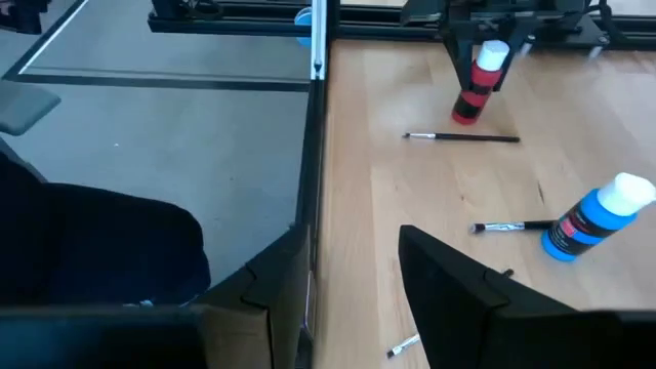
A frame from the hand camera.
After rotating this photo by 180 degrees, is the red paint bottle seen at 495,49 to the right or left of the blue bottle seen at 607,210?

Right.

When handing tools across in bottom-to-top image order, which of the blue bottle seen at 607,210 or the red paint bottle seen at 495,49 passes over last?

The red paint bottle.

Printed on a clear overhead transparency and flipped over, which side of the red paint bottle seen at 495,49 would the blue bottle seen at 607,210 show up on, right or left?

Left.

